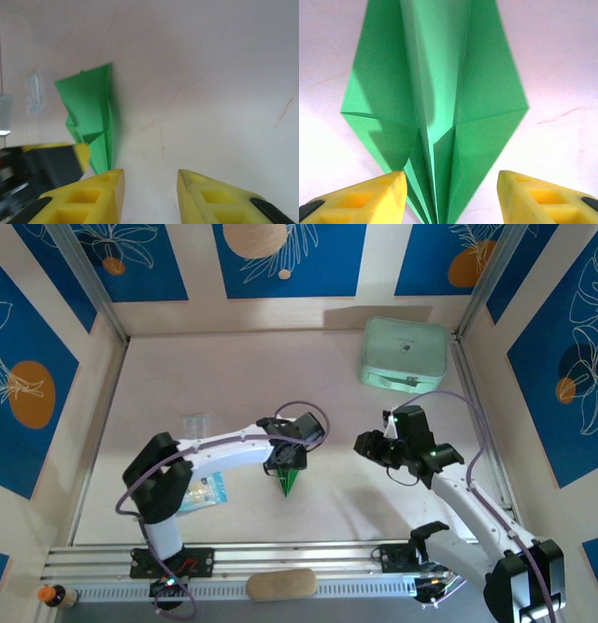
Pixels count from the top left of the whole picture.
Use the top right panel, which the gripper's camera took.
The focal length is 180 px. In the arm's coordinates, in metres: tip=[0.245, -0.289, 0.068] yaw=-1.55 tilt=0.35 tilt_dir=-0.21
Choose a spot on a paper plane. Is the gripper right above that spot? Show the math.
Paper plane: at (435, 103)
Going straight down, the gripper lands at: (448, 159)
Error right in the picture ≈ -0.007 m
Error up in the picture ≈ 0.037 m
Picture right, in the arm's axes = (cos(yaw), sin(yaw)) = (cos(-1.55), sin(-1.55)) = (0.021, -1.000)
Picture up, in the arm's axes = (-sin(yaw), cos(yaw)) = (1.000, 0.021)
Move = error right × picture right + error up × picture up = -0.007 × (0.021, -1.000) + 0.037 × (1.000, 0.021) = (0.037, 0.008) m
Goal = tip + move = (0.245, -0.289) + (0.037, 0.008) = (0.282, -0.281) m
Length of the move = √(0.037² + 0.008²) = 0.038 m
Lined up (within 0.02 m)? 0.038 ≥ 0.02, so no
